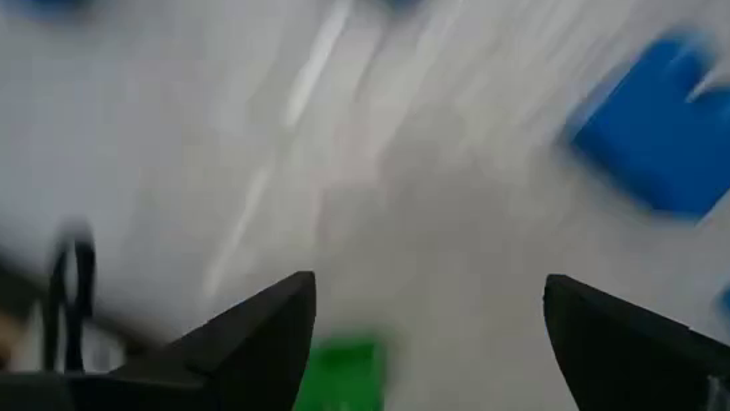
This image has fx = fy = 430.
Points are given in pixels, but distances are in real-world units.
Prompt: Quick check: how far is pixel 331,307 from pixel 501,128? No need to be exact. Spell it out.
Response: Five inches.

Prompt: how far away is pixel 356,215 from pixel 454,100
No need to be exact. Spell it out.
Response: Three inches.

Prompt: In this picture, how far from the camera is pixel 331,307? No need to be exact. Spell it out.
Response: Nine inches.

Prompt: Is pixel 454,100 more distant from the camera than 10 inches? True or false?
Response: False.

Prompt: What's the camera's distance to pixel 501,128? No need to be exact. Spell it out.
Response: Eight inches.

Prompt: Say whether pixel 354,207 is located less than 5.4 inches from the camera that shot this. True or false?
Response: False.

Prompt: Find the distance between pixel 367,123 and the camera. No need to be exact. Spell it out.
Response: Eight inches.

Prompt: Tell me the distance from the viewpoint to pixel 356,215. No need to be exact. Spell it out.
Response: Nine inches.

